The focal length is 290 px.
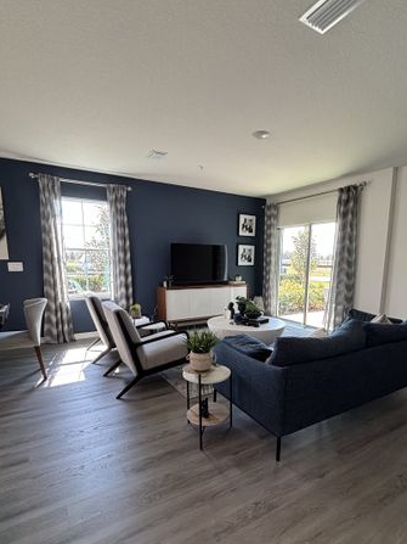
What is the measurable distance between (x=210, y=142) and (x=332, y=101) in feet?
4.90

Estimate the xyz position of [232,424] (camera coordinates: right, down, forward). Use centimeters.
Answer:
(26, 132, 236)

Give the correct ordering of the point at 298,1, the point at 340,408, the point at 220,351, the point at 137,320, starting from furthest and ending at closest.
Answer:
the point at 137,320 → the point at 220,351 → the point at 340,408 → the point at 298,1

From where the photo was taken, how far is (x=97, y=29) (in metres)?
2.06

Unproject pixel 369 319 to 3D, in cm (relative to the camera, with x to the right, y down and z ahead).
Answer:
(205, 59, 337)

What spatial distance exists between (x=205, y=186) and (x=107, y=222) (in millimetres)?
2019

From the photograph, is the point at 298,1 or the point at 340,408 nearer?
the point at 298,1

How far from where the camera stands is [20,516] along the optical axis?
1538 millimetres

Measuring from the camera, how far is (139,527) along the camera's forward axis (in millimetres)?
1421

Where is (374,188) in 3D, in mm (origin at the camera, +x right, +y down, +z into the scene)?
(2728, -1291, 4603)

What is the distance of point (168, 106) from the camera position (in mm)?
2938

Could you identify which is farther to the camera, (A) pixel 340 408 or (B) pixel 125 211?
(B) pixel 125 211

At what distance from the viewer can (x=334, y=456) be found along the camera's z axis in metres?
1.90

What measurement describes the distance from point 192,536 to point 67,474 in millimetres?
967

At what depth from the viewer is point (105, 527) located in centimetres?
143

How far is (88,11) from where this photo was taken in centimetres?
194

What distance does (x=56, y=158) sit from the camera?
4574mm

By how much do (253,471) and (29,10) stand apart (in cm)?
310

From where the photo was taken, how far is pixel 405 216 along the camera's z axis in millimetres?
4245

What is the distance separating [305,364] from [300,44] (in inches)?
82.6

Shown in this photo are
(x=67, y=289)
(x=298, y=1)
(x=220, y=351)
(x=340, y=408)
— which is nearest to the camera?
(x=298, y=1)

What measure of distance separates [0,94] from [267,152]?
2.81 m
